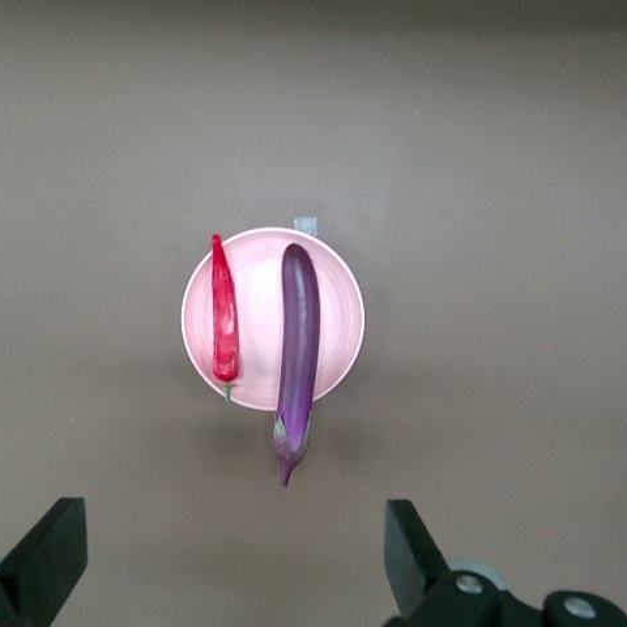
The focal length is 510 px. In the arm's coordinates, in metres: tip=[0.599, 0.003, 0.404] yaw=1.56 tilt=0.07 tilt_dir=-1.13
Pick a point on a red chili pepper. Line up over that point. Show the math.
Red chili pepper: at (226, 323)
Spot straight below the gripper: (282, 331)
Gap right in the picture ≈ -0.059 m
Gap up in the picture ≈ 0.012 m
Picture right, in the arm's axes = (cos(yaw), sin(yaw)) = (cos(1.56), sin(1.56)) = (0.011, 1.000)
Picture up, in the arm's axes = (-sin(yaw), cos(yaw)) = (-1.000, 0.011)
Move = gap right · picture right + gap up · picture up = -0.059 · (0.011, 1.000) + 0.012 · (-1.000, 0.011) = (-0.013, -0.059) m
Target = tip + move = (0.599, 0.003) + (-0.013, -0.059) = (0.586, -0.056) m
Distance to move = √((-0.013)² + (-0.059)²) = 0.060 m
Already lined up (within 0.02 m)? 0.060 ≥ 0.02, so no
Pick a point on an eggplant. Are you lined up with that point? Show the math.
Eggplant: at (301, 294)
Spot straight below the gripper: (282, 331)
Gap right in the picture ≈ 0.022 m
Gap up in the picture ≈ 0.044 m
Picture right, in the arm's axes = (cos(yaw), sin(yaw)) = (cos(1.56), sin(1.56)) = (0.011, 1.000)
Picture up, in the arm's axes = (-sin(yaw), cos(yaw)) = (-1.000, 0.011)
Move = gap right · picture right + gap up · picture up = 0.022 · (0.011, 1.000) + 0.044 · (-1.000, 0.011) = (-0.044, 0.022) m
Target = tip + move = (0.599, 0.003) + (-0.044, 0.022) = (0.555, 0.025) m
Distance to move = √((-0.044)² + 0.022²) = 0.049 m
Lined up (within 0.02 m)? 0.049 ≥ 0.02, so no
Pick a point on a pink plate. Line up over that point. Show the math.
Pink plate: at (255, 251)
Spot straight below the gripper: (282, 331)
Gap right in the picture ≈ -0.029 m
Gap up in the picture ≈ 0.090 m
Picture right, in the arm's axes = (cos(yaw), sin(yaw)) = (cos(1.56), sin(1.56)) = (0.011, 1.000)
Picture up, in the arm's axes = (-sin(yaw), cos(yaw)) = (-1.000, 0.011)
Move = gap right · picture right + gap up · picture up = -0.029 · (0.011, 1.000) + 0.090 · (-1.000, 0.011) = (-0.090, -0.028) m
Target = tip + move = (0.599, 0.003) + (-0.090, -0.028) = (0.509, -0.025) m
Distance to move = √((-0.090)² + (-0.028)²) = 0.094 m
Already lined up (within 0.02 m)? 0.094 ≥ 0.02, so no
